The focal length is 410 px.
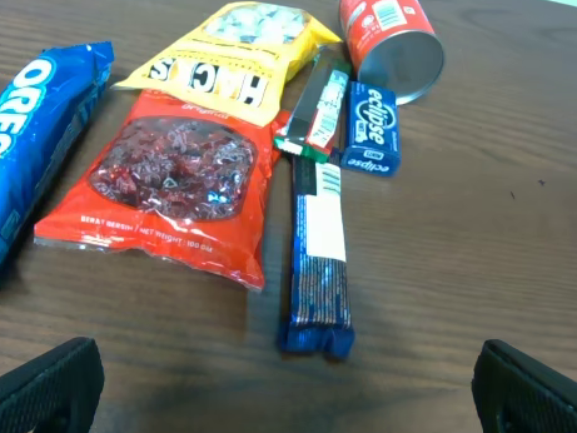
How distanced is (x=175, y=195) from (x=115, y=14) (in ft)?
0.760

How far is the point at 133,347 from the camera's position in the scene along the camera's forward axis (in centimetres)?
19.3

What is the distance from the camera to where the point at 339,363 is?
0.686ft

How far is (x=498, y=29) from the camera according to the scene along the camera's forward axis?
0.476m

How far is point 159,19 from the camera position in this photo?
0.353 m

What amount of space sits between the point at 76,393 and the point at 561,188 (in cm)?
36.6

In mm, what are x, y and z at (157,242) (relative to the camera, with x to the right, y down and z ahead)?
(-63, 12, 194)

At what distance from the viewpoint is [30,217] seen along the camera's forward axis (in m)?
0.222

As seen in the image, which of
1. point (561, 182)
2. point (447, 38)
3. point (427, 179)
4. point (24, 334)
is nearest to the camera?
point (24, 334)

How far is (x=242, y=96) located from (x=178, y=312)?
0.143 meters

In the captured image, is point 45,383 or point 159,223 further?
point 159,223

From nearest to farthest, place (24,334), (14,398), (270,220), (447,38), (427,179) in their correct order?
1. (14,398)
2. (24,334)
3. (270,220)
4. (427,179)
5. (447,38)

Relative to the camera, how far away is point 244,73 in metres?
0.277

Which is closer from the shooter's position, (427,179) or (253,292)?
(253,292)

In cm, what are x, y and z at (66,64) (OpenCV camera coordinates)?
(-13.3, -9.1, 24.1)

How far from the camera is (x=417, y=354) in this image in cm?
22.1

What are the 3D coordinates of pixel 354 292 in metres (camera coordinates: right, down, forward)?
(0.038, 0.044, 0.235)

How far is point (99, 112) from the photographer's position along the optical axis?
0.903 ft

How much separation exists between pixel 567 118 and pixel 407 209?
23.6cm

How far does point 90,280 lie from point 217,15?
24.0 cm

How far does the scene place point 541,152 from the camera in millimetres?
352

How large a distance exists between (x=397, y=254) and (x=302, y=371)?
0.098 meters

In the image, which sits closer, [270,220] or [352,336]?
[352,336]
